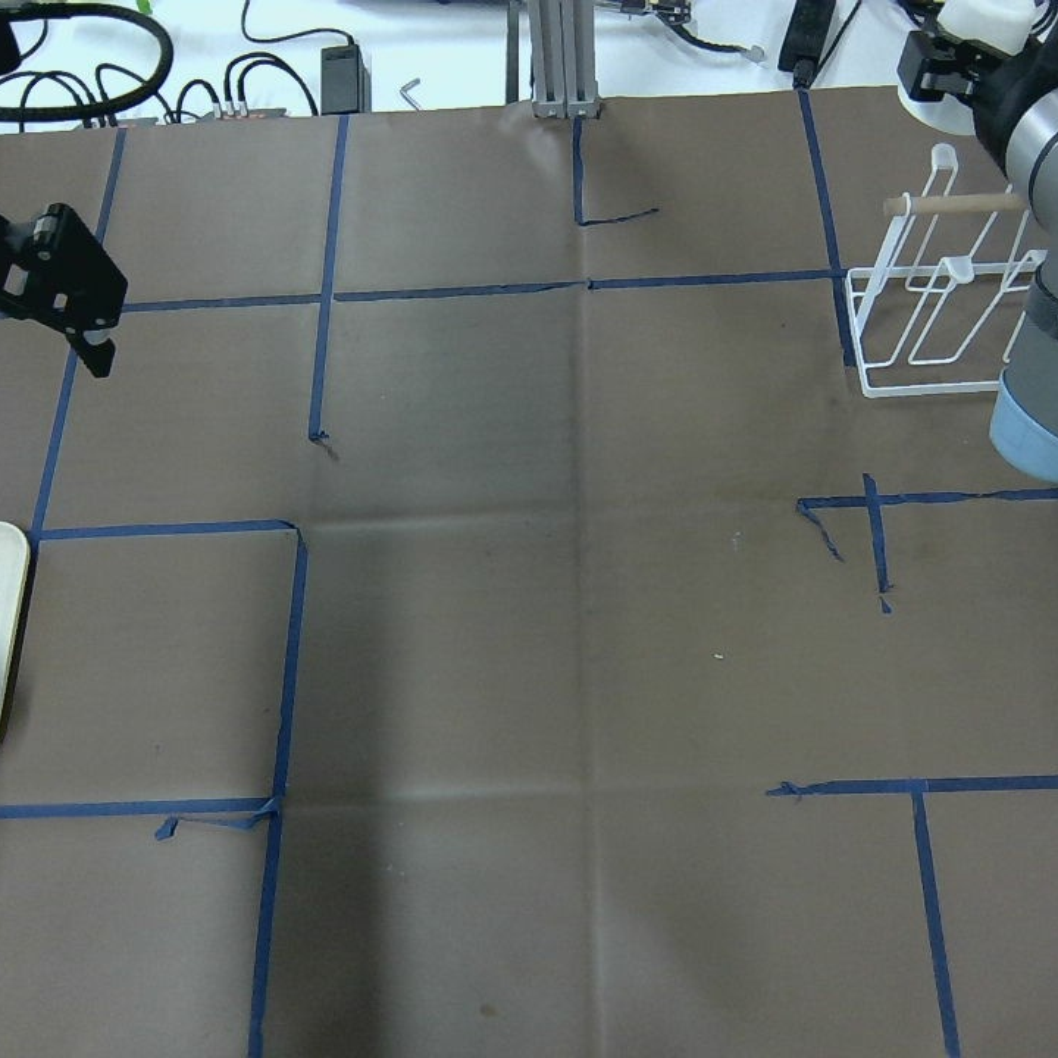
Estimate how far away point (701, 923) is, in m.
0.74
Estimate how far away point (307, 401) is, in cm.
94.5
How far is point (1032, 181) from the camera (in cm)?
56.8
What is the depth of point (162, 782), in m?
0.80
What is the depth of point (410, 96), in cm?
120.7
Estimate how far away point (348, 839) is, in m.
0.78
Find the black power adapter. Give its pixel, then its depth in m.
(346, 85), 1.193 m
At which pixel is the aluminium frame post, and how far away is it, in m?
(562, 33), 0.975 m
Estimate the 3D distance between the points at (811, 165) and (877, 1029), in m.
0.78
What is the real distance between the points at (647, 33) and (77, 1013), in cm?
115.2
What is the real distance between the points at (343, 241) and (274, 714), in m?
0.48
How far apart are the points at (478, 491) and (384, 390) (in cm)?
14.0
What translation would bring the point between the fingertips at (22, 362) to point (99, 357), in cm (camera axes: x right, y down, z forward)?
4.8, 0.0, -1.5
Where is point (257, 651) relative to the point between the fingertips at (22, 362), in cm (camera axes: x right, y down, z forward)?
4.1, 19.2, 29.1
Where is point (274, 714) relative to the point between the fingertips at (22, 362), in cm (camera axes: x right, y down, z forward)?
6.1, 24.0, 26.9
